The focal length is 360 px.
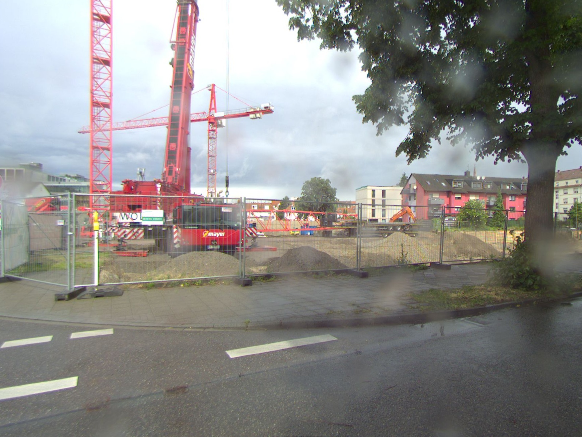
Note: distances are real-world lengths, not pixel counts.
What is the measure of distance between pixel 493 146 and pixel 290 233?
35.8 meters

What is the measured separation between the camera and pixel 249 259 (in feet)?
55.4

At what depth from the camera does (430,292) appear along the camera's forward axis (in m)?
7.65

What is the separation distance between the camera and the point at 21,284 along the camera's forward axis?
840 centimetres

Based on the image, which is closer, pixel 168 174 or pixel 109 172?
pixel 168 174

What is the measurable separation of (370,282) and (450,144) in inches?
165

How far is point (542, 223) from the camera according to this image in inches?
318

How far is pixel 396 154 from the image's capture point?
43.0 ft

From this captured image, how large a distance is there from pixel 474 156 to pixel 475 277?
3.10 m

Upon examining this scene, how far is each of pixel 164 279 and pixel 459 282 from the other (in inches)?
284

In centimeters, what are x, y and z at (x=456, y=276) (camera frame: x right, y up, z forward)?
(470, -158, 985)

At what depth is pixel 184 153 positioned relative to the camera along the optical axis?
26.6m

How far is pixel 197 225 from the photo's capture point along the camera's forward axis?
15759 millimetres

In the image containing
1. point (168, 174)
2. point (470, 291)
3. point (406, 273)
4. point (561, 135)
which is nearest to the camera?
point (470, 291)

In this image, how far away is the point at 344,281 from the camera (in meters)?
8.94

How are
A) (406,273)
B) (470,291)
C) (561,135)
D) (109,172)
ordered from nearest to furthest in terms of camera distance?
(470,291), (561,135), (406,273), (109,172)

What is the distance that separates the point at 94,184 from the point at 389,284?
40.1m

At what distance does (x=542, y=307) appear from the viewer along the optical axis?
7817mm

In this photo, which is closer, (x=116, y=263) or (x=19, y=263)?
(x=19, y=263)

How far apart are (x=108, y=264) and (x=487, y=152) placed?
41.4ft

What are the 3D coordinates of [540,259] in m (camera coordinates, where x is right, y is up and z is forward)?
(5.89, -0.93, 8.09)

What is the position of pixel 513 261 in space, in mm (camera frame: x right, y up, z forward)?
(5343, -985, 8266)

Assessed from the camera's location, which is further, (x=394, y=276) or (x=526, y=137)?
(x=394, y=276)
